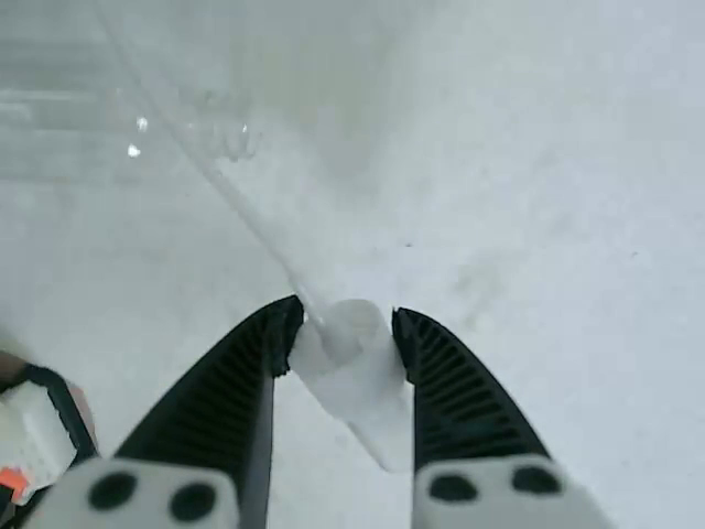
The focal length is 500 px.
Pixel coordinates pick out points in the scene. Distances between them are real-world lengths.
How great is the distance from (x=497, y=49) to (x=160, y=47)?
4.18 inches

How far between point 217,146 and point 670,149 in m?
0.151

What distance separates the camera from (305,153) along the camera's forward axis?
6.73 inches

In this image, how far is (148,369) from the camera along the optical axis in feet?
0.740

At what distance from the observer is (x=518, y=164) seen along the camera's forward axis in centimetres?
16.8

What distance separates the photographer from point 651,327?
7.49 inches

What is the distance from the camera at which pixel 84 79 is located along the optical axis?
0.548 feet

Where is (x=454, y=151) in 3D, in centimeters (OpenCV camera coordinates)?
(3.1, -3.8, 16.6)

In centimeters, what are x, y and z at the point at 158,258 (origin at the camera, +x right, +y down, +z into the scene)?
(-8.1, -0.3, 19.7)

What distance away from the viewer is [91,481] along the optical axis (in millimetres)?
73

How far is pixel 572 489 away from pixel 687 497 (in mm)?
207

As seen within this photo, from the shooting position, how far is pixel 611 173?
0.549ft

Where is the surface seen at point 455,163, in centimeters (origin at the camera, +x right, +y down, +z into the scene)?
(3.2, -3.4, 16.8)

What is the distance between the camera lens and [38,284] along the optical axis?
0.691ft

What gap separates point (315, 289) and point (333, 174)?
1.88 inches

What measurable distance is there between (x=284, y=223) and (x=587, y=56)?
113mm

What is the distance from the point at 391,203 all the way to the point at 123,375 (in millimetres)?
149

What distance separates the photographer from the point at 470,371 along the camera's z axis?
10.7cm
